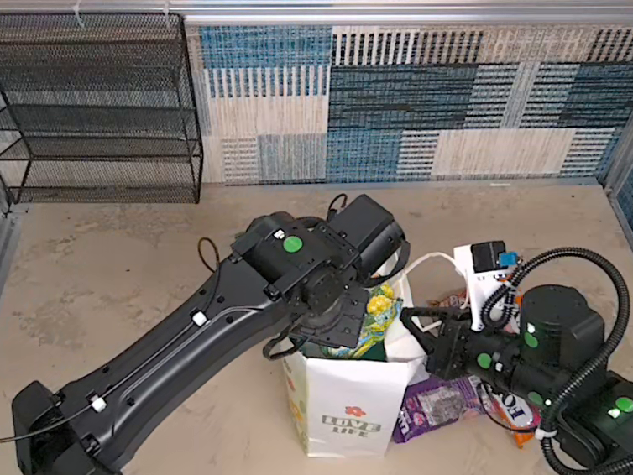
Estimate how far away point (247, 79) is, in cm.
110.4
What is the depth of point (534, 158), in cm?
125.6
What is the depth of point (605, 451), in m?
0.547
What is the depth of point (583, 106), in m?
1.167
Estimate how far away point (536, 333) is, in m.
0.574
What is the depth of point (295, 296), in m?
0.505
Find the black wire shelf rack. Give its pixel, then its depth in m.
(86, 107), 1.135 m
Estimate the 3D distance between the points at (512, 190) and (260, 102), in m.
0.520
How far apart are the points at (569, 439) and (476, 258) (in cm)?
19.8
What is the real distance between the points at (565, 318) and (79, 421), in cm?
41.3
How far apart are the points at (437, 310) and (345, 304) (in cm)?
10.5
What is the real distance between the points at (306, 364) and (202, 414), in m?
0.301
